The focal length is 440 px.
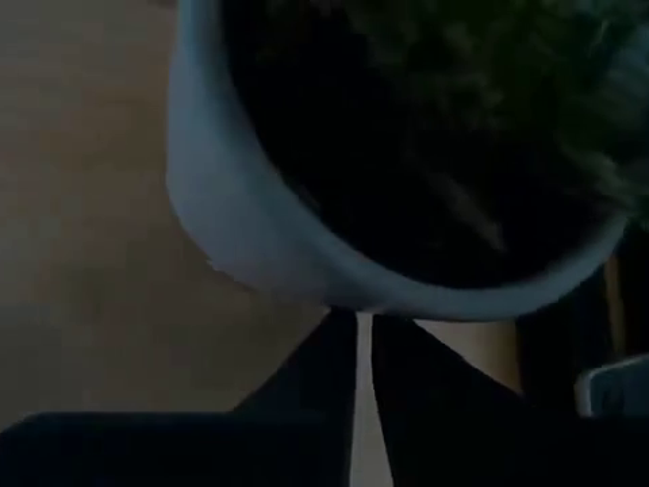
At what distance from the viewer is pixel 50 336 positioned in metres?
0.101

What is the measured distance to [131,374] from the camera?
0.106 meters

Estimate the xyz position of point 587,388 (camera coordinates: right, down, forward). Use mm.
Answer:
(76, 42, 127)

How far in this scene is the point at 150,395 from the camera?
10.6 centimetres

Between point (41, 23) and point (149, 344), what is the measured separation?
0.272 feet

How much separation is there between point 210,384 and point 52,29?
9.7 centimetres

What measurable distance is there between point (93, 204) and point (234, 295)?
41 millimetres

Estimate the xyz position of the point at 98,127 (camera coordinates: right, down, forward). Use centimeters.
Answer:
(-5.6, -2.9, 10.8)

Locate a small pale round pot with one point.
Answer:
(253,232)

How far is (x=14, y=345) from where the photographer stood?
9.8 cm

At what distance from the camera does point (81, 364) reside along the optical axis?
102 millimetres

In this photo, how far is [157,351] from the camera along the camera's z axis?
10.8 centimetres

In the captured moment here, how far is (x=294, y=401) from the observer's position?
0.198ft

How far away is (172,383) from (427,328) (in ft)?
0.237

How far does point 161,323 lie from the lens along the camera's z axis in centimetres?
10.9
